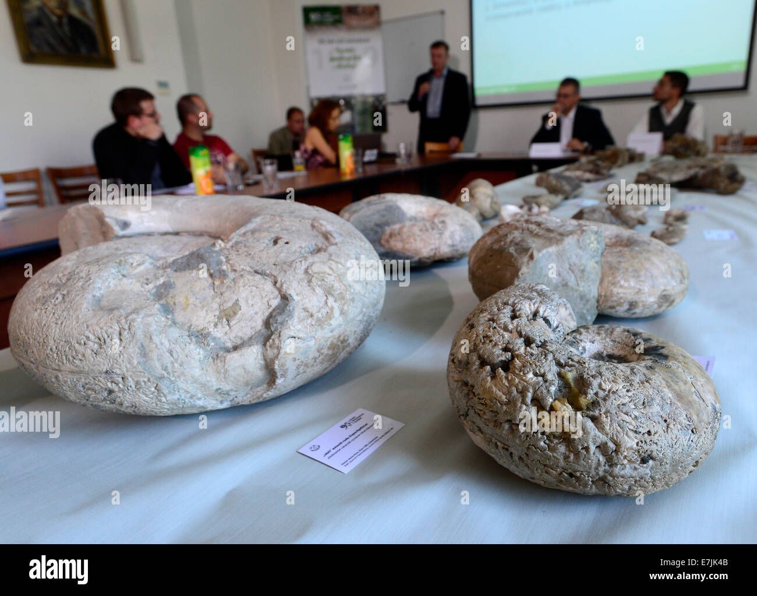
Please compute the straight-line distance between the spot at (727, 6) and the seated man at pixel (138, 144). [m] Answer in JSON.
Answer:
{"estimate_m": 4.34}
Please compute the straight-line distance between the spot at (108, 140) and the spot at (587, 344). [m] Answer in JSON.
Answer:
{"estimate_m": 3.17}
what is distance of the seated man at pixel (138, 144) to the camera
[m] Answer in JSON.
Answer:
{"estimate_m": 3.73}
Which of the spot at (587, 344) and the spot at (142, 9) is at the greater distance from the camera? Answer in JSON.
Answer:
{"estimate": "spot at (142, 9)"}
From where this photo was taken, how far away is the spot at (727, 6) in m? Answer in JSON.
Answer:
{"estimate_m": 4.95}
